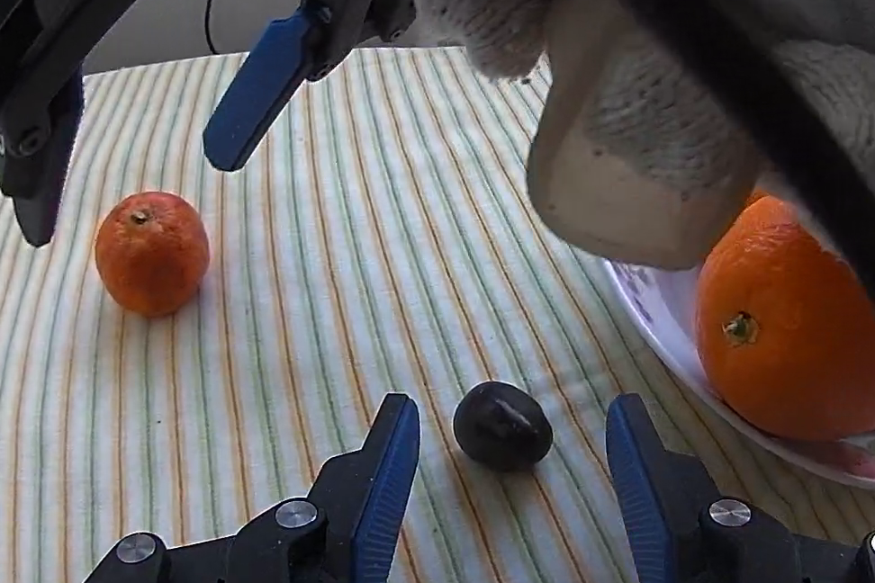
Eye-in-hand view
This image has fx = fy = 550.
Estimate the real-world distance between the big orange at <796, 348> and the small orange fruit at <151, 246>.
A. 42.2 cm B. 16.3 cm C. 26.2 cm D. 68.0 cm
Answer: B
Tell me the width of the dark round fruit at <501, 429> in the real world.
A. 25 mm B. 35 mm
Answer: A
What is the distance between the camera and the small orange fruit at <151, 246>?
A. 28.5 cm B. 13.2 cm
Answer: B
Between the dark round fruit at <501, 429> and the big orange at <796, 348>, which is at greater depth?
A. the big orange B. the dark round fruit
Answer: B
